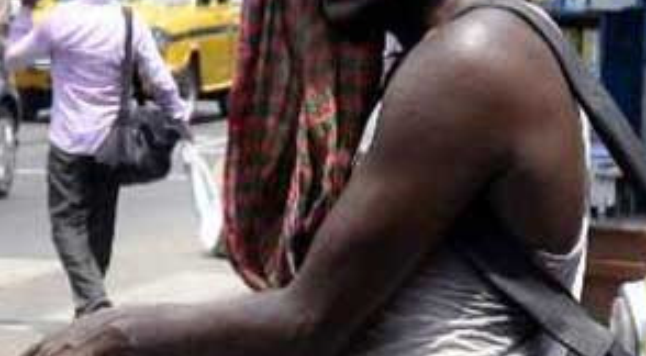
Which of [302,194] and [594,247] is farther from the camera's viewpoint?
[594,247]

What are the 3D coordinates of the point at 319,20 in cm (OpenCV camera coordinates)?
(0, -17, 278)

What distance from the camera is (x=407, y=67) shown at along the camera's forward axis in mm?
2657

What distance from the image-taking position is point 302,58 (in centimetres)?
278

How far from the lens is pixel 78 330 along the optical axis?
2.72 metres

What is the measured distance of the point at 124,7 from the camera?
35.2 ft

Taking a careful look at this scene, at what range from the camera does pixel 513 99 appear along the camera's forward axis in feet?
8.68

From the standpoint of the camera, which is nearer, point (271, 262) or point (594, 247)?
point (271, 262)

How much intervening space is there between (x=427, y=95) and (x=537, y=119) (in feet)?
0.40

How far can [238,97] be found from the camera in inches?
111

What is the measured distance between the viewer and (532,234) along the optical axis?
2.70 m

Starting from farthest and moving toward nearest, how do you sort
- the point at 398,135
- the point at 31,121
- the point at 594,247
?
the point at 31,121
the point at 594,247
the point at 398,135

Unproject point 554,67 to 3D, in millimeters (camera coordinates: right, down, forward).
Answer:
(246, -118, 2694)

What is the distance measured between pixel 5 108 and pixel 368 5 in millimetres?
15091

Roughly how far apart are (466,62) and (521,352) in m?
0.33

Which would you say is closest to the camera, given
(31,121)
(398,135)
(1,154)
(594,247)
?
(398,135)

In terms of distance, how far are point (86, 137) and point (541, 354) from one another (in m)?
7.65

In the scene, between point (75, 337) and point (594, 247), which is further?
point (594, 247)

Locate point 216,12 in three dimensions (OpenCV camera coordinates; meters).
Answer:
(-1.16, -1.81, 27.46)

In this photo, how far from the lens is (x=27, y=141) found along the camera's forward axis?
78.8 ft

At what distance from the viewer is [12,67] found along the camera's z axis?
11.3m

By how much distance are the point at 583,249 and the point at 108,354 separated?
21.1 inches

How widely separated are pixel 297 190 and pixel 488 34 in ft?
0.91
